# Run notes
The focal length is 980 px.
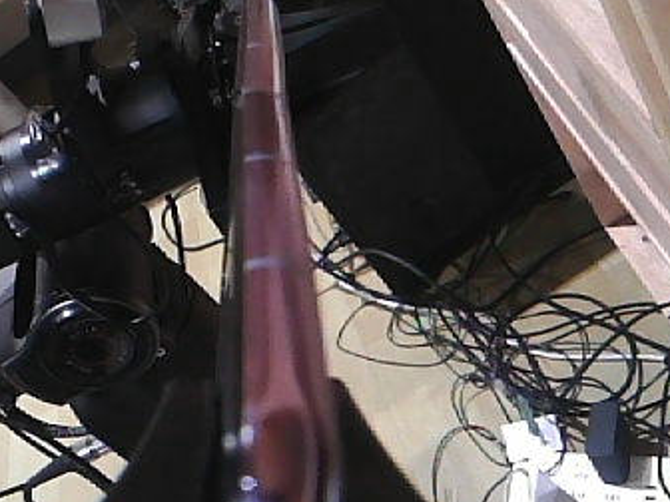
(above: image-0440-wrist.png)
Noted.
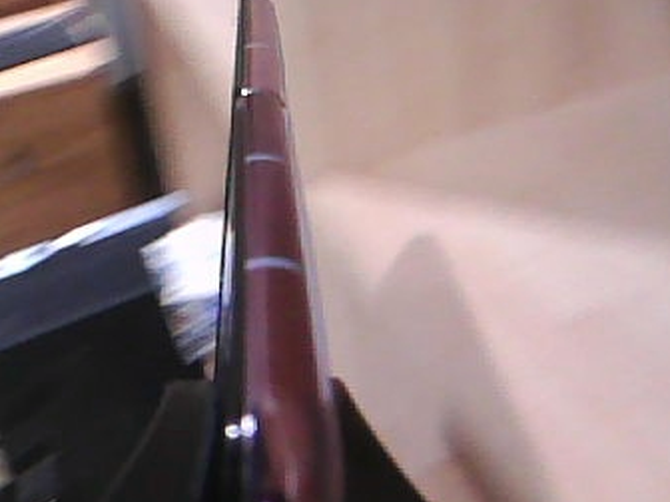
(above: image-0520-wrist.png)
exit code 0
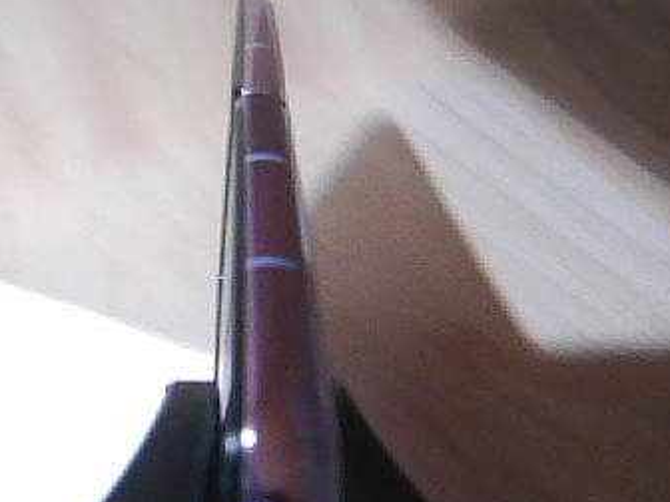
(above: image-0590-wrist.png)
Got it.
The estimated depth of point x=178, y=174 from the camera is 0.320 m.
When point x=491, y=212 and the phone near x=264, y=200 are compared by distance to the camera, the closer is the phone near x=264, y=200.
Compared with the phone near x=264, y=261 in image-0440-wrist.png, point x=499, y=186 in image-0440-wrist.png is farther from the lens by 1.427 m.
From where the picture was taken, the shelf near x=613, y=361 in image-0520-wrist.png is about 0.319 m away.
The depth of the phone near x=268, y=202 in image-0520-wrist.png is 0.106 m.
